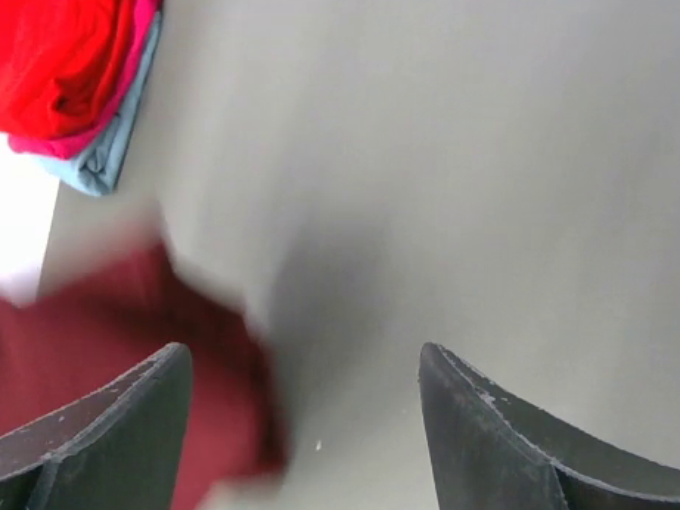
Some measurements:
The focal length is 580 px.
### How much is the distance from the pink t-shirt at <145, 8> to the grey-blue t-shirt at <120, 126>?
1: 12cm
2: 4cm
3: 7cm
1

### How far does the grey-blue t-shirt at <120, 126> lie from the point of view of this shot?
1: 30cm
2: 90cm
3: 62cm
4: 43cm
3

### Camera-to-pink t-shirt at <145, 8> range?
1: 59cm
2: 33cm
1

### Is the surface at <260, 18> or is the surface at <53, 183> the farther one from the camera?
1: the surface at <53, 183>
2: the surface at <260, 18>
1

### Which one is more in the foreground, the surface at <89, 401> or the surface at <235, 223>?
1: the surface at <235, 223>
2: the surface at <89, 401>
2

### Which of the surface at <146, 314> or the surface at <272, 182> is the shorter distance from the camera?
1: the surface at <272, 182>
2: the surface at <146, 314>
2

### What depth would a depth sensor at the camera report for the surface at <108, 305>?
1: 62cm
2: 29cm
2

